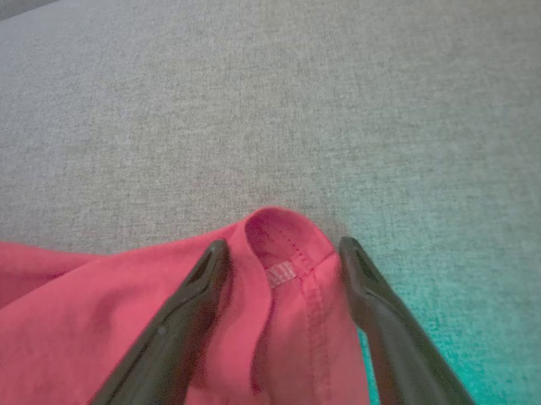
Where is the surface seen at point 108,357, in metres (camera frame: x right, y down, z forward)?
(-0.056, 0.053, 0.091)

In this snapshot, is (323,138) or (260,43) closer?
(323,138)

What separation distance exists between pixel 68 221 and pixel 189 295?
0.082m

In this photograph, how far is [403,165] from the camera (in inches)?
4.16

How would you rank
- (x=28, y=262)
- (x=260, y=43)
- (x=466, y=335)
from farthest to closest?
(x=260, y=43)
(x=28, y=262)
(x=466, y=335)

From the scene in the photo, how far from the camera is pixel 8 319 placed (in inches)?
3.74

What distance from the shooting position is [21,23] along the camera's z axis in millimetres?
222

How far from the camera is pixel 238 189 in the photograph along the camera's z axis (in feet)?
0.373

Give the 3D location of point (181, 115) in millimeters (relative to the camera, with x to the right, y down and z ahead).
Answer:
(-42, -41, 135)

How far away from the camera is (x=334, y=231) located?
0.330 feet

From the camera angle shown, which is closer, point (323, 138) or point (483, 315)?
point (483, 315)

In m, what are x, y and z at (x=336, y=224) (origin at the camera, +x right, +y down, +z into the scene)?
(0.024, 0.008, 0.101)

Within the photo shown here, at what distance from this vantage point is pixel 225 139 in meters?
0.124

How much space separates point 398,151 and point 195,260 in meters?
0.088

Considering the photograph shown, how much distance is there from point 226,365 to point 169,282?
0.035m

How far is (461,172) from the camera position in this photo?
0.330 feet

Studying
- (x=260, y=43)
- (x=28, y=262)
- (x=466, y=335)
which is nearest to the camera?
(x=466, y=335)

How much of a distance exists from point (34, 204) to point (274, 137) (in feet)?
0.386

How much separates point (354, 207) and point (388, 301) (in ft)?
0.126

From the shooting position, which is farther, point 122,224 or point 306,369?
point 122,224

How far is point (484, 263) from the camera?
8.8 cm

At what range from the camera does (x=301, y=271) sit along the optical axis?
0.095 m

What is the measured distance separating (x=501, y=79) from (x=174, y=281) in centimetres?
15.4
